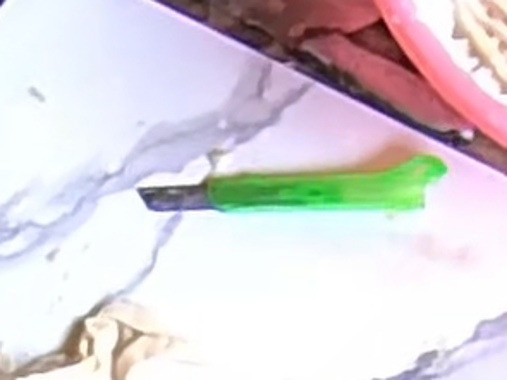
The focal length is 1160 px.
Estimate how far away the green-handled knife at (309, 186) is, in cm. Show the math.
Opposite edges: (147, 207), (444, 175)
True span across the line of sight ≈ 18.5 cm
Apparent span = √((444 − 147)² + (207 − 175)²) = 299 px
Distance from the camera = focal length × true span / apparent span = 1160 × 18.5 / 299 = 71.8 cm
